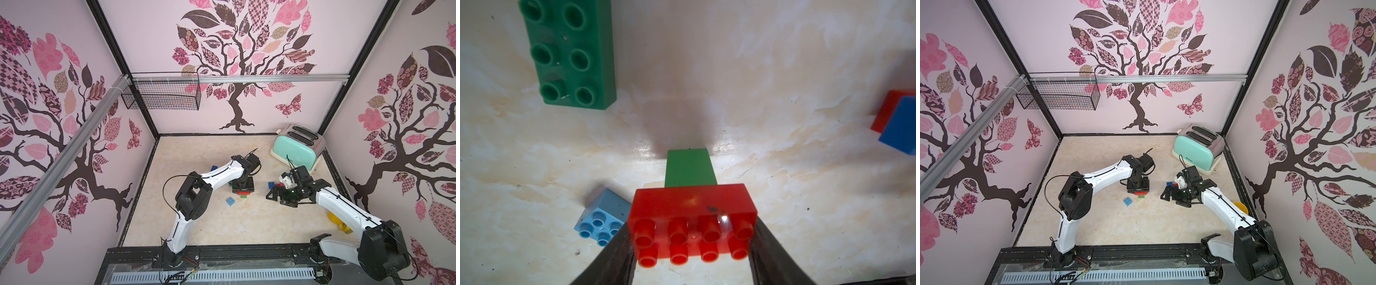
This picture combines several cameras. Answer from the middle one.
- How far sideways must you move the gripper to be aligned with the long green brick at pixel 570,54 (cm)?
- left 5.6 cm
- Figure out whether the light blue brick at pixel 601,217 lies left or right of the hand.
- left
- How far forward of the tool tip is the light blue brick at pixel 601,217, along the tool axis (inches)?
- 0.8 in
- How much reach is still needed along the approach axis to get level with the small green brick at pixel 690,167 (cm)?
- 2.4 cm
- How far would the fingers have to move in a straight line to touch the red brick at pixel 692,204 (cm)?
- 3.5 cm
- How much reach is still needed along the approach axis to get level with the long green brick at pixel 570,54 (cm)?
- 2.1 cm
